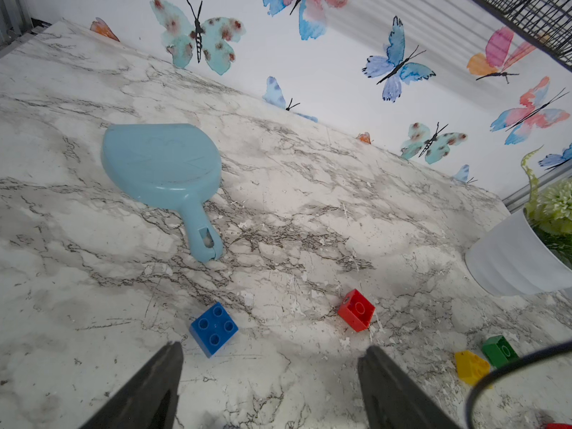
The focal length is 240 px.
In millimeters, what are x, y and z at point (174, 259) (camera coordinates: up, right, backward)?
(-45, -118, -247)

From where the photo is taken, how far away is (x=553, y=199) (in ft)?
1.228

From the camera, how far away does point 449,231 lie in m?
0.518

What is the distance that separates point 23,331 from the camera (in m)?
0.168

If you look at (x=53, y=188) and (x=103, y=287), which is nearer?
(x=103, y=287)

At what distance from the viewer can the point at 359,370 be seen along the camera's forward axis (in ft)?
0.315

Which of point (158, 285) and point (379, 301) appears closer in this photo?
point (158, 285)

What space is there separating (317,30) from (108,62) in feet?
1.137

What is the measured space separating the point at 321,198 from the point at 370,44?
27.4 centimetres

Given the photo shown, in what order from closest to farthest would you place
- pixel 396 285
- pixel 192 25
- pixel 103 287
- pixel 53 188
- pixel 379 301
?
pixel 103 287 < pixel 53 188 < pixel 379 301 < pixel 396 285 < pixel 192 25

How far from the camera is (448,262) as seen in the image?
45.4cm

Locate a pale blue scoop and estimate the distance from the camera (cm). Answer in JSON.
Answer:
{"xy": [163, 166], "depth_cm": 27.4}

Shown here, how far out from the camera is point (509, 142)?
611 mm

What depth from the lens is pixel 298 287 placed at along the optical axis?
294mm

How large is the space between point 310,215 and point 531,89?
0.528 meters

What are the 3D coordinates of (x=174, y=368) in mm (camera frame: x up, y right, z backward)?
(-55, -43, -88)

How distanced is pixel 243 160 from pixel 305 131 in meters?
0.184

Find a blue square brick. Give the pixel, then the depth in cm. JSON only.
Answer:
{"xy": [213, 329], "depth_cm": 21.0}

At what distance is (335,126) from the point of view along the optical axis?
55.2 centimetres
